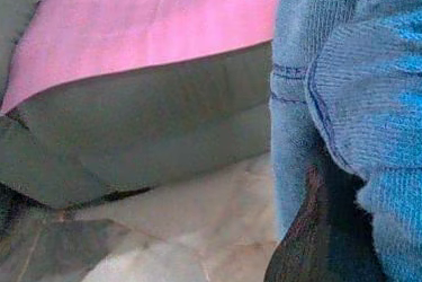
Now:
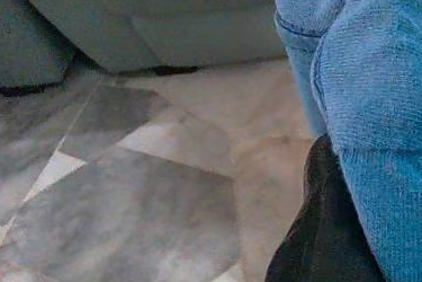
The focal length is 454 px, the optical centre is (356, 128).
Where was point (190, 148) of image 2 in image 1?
[160, 274]
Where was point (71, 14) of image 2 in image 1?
[12, 163]
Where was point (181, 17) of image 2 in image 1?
[132, 146]
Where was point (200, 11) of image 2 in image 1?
[152, 137]
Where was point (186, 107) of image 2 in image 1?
[147, 231]
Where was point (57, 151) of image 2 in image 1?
out of view
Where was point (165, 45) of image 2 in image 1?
[117, 174]
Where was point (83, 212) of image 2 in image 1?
out of view
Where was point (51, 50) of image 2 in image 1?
out of view
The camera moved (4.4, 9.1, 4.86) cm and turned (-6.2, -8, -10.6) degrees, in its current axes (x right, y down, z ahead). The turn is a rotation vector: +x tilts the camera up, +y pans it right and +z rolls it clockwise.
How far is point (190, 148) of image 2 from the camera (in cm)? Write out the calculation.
Match in image 1: (160, 274)
Lens distortion: small
Without the rotation = (160, 274) rotated by (6.2, 8, 10.6) degrees = (218, 186)
Parallax in y = 186 - 148 = 38 px
Pixels from centre = 186 - 128 = 58 px
Depth = (focal length * move down - pixels from centre * move ahead) / parallax = (454 * 9.1 - 58 * 4.86) / 38 = (4131.4 - 281.88) / 38 = 3849.52 / 38 = 101.3 cm
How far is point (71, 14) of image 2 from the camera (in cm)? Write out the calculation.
Match in image 1: (12, 163)
Lens distortion: small
Without the rotation = (12, 163) rotated by (6.2, 8, 10.6) degrees = (105, 60)
Parallax in y = 60 - 14 = 46 px
Pixels from centre = 60 - 128 = -68 px
Depth = (focal length * move down - pixels from centre * move ahead) / parallax = (454 * 9.1 - (-68) * 4.86) / 46 = (4131.4 - (-330.48)) / 46 = 4461.88 / 46 = 97.0 cm
